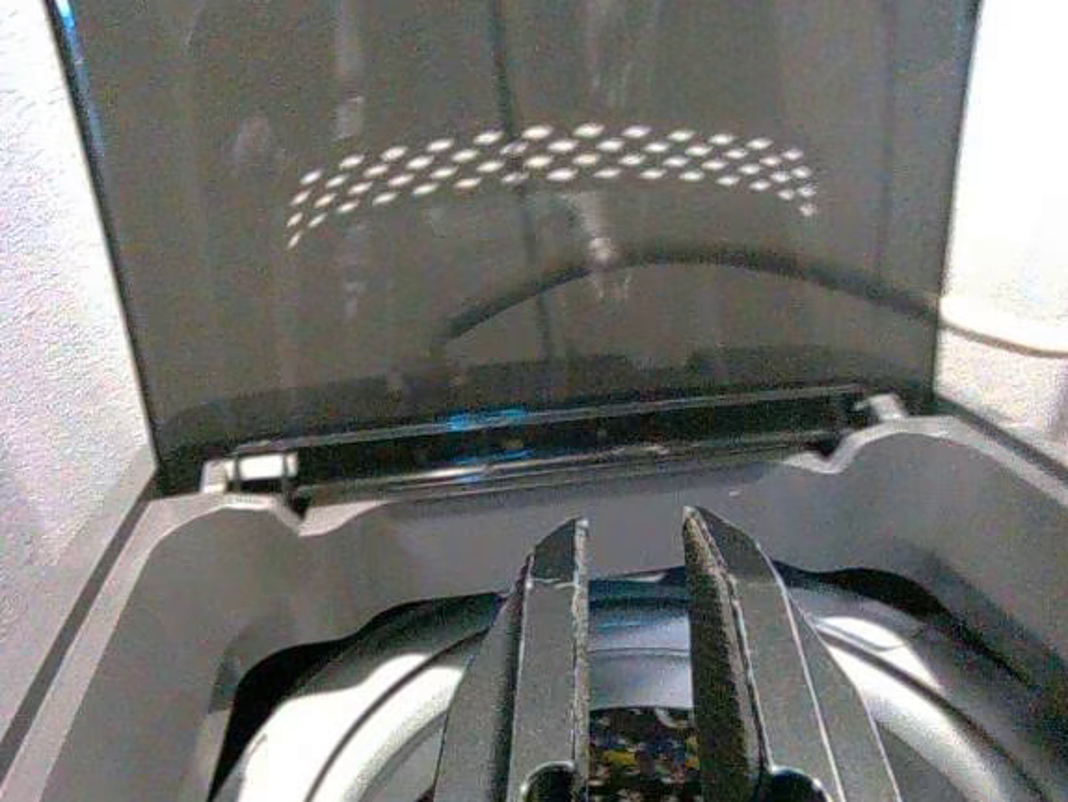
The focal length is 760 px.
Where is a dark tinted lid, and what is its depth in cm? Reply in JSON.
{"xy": [393, 213], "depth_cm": 36.0}
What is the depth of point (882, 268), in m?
0.413
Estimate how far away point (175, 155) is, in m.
0.332
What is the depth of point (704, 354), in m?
0.421
